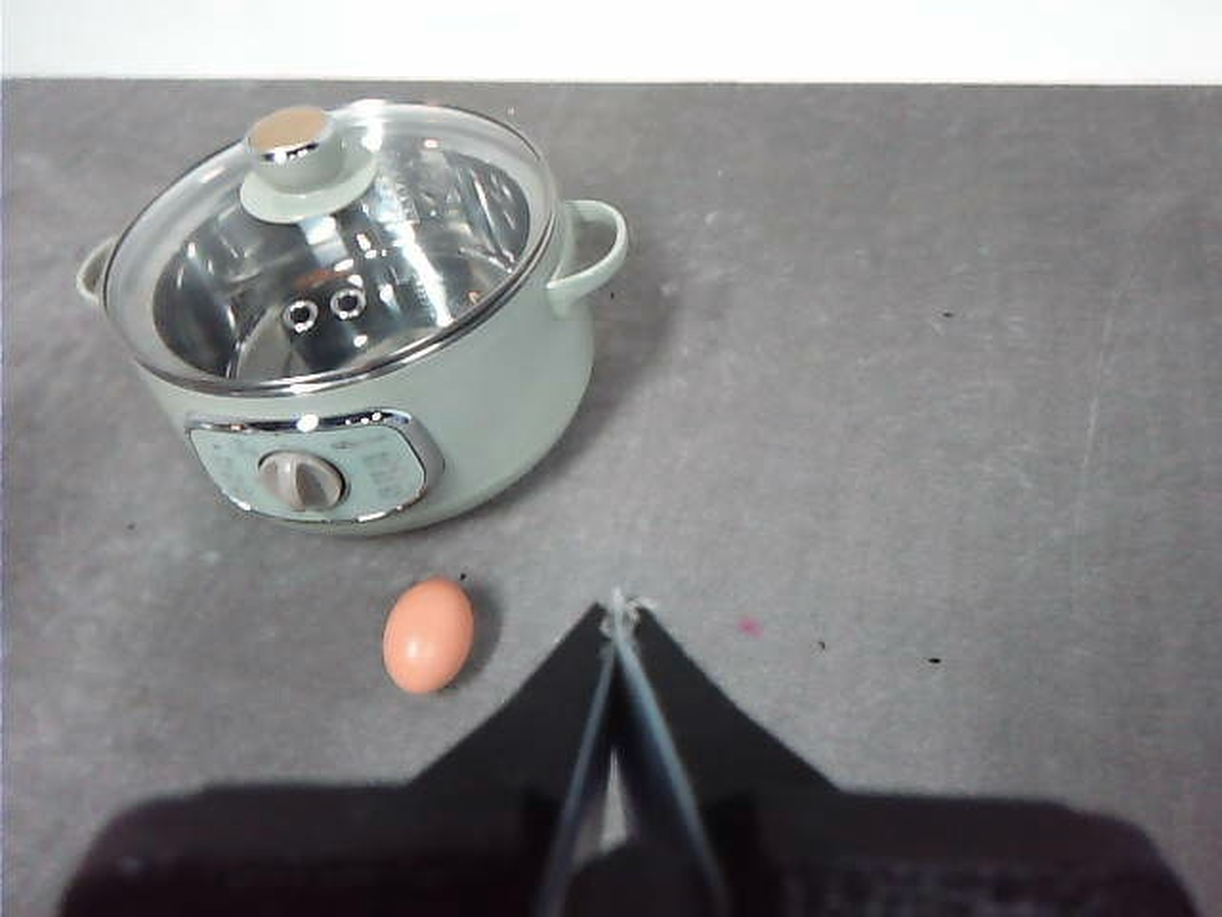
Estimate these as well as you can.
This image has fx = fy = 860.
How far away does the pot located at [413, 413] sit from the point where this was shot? around 40.6 centimeters
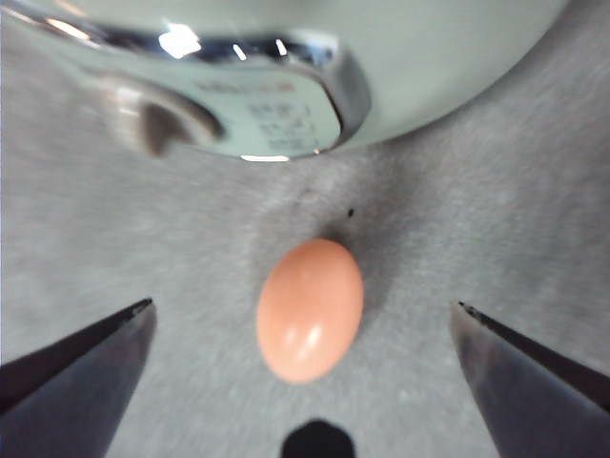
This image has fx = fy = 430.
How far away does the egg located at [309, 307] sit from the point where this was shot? around 16.8 centimeters
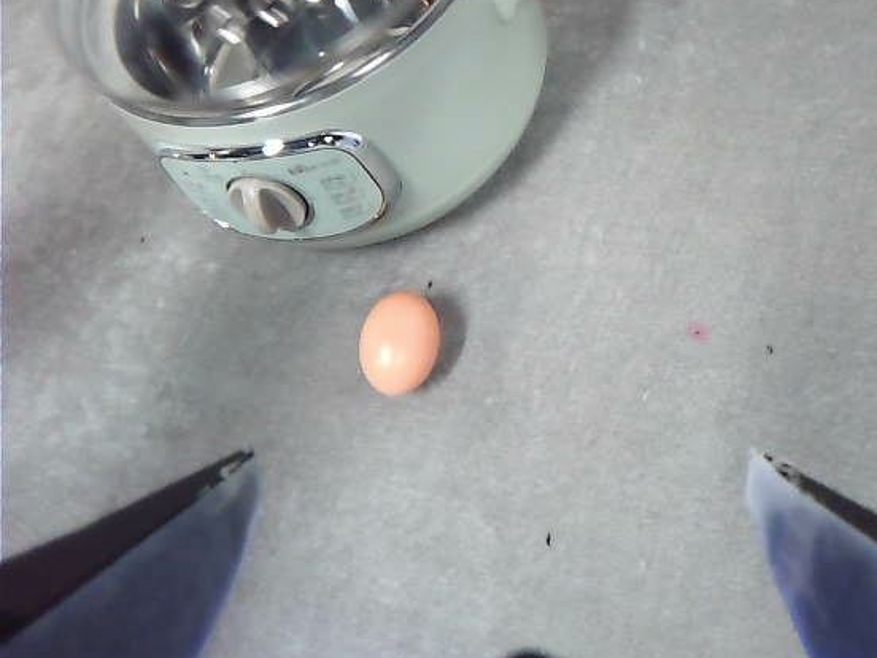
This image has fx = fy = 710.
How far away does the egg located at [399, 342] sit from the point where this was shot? around 37.5 centimeters
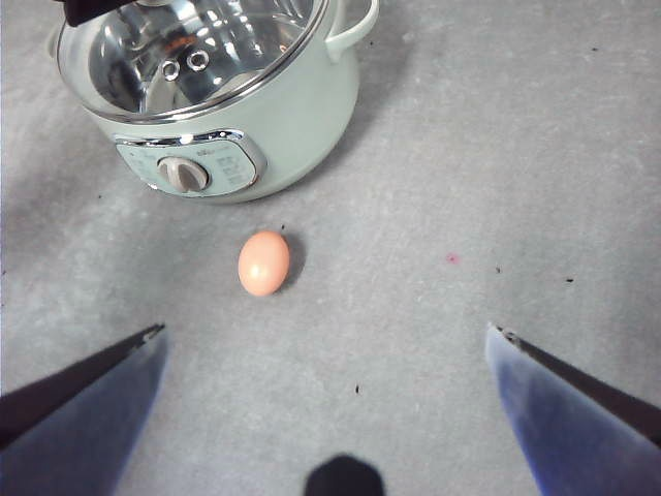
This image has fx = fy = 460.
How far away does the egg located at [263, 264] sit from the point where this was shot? around 38.5 centimeters
